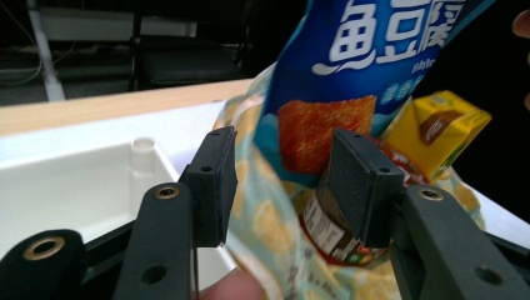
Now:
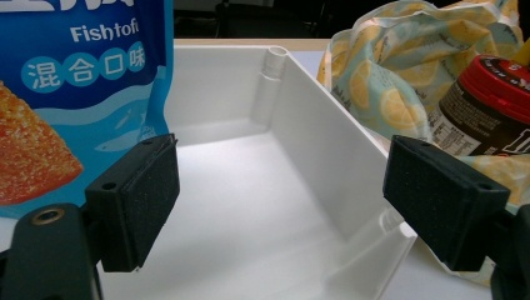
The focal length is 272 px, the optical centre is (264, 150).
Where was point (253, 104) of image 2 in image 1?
[128, 200]
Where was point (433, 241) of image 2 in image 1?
on the gripper
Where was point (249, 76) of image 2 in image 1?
[113, 175]
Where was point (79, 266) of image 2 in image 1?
on the gripper
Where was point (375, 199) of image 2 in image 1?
out of view
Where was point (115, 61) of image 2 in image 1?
out of view
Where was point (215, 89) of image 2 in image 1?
[68, 198]
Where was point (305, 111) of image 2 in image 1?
hidden
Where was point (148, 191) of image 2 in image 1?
on the gripper
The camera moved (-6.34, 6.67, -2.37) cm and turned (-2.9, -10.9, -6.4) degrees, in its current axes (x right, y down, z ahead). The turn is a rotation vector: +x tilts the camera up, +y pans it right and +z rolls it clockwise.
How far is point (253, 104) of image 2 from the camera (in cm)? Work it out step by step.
Match in image 1: (128, 200)
Lens distortion: small
Without the rotation = (128, 200) rotated by (2.9, 10.9, 6.4) degrees = (185, 171)
Shift in x = 185 - 253 = -68 px
Pixels from centre = 185 - 264 = -79 px
Depth = (focal length × move right - pixels from centre × move ahead) / shift = (272 × (-6.34) - (-79) × (-2.37)) / (-68) = (-1724.48 - 187.23) / (-68) = -1911.71 / (-68) = 28.1 cm
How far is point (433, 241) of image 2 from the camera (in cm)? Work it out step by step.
Match in image 1: it moves with the camera, so can't triangulate
Depth by eye ≈ 7.9 cm
